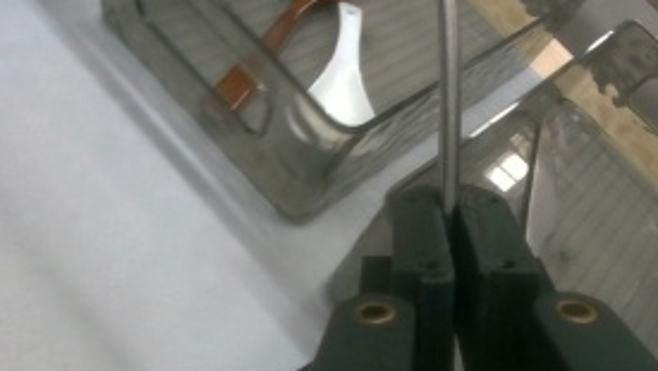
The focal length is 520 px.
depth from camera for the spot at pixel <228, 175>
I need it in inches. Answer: Somewhere near 9.9in.
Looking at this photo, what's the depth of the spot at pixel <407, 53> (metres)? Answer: I'd say 0.339m.
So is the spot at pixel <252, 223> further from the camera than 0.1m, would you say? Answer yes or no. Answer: Yes.
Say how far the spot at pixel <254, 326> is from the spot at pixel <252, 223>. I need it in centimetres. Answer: The distance is about 4.7cm.
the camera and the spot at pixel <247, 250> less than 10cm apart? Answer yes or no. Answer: No.
